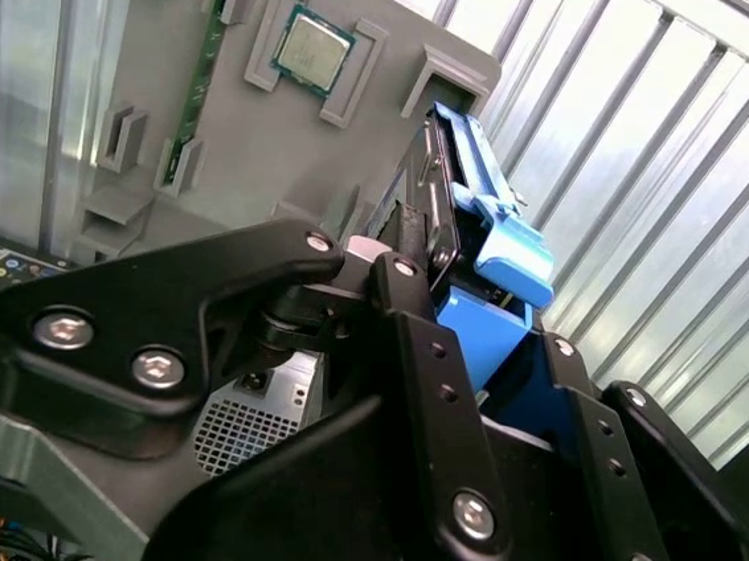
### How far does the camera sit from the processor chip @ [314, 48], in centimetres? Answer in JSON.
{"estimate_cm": 29.3}

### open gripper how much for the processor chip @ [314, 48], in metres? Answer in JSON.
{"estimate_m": 0.035}

